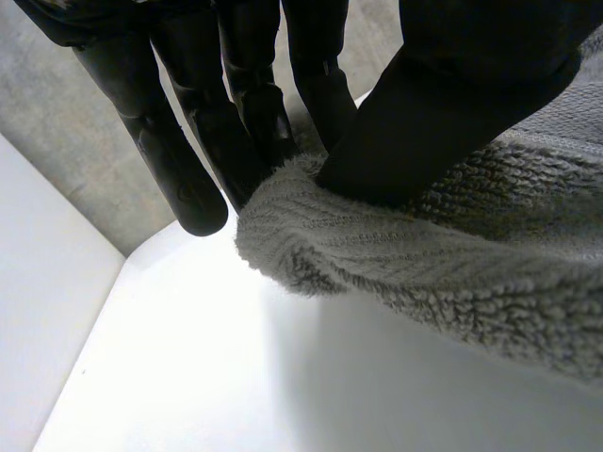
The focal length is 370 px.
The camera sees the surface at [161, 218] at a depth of 26.1 inches.
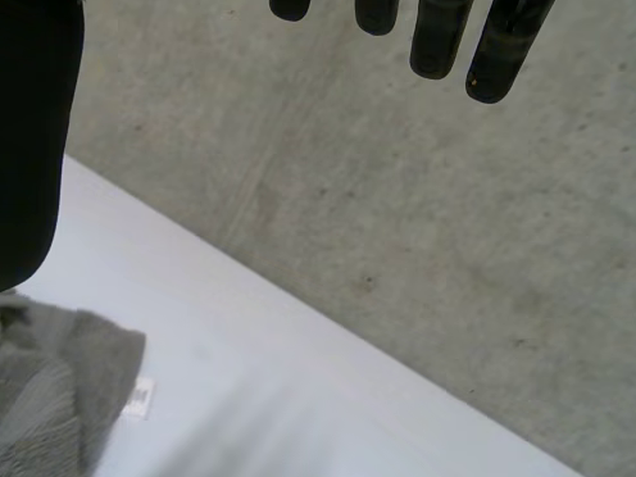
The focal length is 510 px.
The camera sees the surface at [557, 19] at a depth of 23.3 inches.
